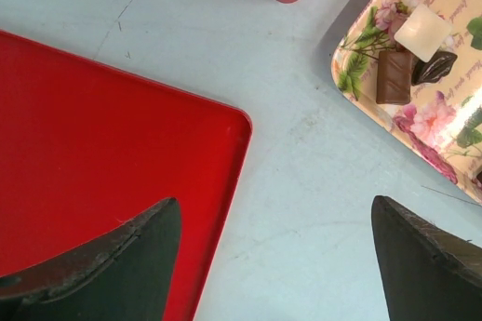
- Which direction, left or right, aligns the end effector with the red lid at (51, 145)?
= left
- What's the camera depth reading for the red lid at (51, 145) in m? Digits only.
= 0.282
